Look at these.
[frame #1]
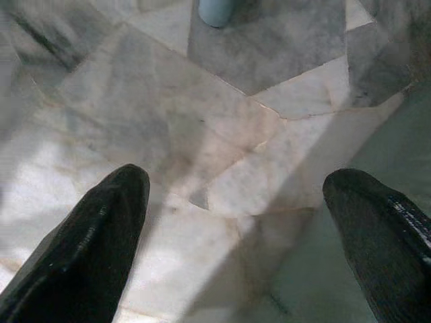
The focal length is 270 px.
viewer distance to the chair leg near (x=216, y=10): 0.702 metres
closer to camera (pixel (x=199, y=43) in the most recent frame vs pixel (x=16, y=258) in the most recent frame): pixel (x=16, y=258) in the most recent frame
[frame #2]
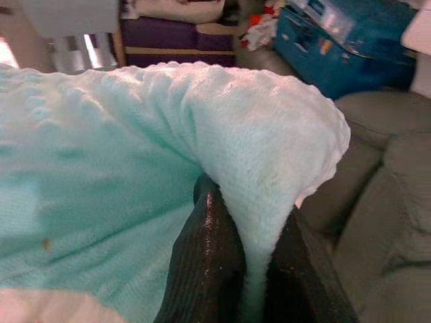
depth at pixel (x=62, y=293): 0.091 metres
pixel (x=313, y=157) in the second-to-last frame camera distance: 0.789 metres
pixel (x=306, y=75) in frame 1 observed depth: 0.808 metres
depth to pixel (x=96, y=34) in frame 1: 0.694 metres
